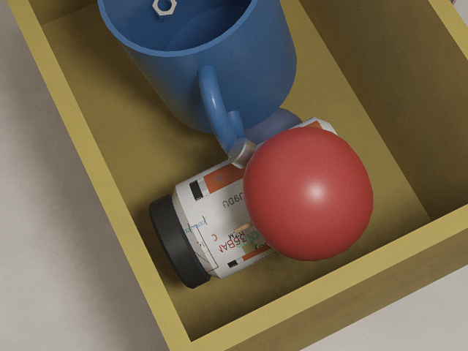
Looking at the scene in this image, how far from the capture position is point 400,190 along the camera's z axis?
1.836 ft

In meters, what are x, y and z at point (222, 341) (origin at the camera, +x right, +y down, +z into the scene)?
(-0.005, 0.072, 0.361)

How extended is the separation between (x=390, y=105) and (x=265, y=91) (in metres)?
0.094

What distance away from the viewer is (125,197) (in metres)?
0.559

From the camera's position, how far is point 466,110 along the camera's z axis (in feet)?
1.414

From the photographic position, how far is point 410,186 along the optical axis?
1.839 ft

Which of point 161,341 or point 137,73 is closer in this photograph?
point 161,341

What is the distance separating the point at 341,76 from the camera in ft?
1.930

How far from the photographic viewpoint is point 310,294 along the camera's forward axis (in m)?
0.367

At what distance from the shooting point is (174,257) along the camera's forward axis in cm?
46.1

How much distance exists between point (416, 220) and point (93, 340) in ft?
0.742

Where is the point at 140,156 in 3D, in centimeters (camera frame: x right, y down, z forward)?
(-6.4, -1.3, 56.9)

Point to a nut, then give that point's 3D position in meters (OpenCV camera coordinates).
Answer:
(166, 13), at (-0.040, -0.097, 0.494)

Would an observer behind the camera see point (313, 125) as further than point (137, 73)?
No

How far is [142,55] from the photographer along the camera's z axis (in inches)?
16.68

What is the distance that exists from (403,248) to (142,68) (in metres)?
0.173

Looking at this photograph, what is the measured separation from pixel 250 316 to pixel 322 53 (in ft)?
0.922

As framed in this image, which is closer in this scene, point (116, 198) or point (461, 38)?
point (116, 198)
